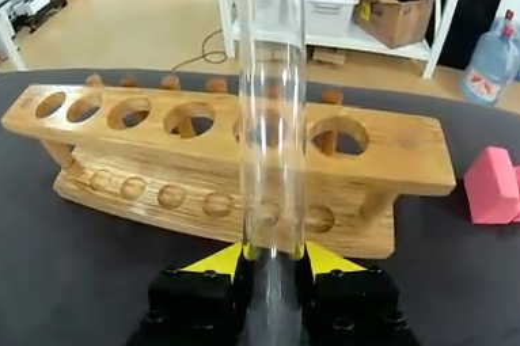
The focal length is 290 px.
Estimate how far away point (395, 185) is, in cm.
9.4
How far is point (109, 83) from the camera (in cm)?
25.4
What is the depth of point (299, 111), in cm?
9.3
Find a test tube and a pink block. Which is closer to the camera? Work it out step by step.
Test tube: at (270, 130), depth: about 9.0 cm
Pink block: at (492, 181), depth: about 15.2 cm
Comparison: 9.0 < 15.2
Closer to the camera: test tube
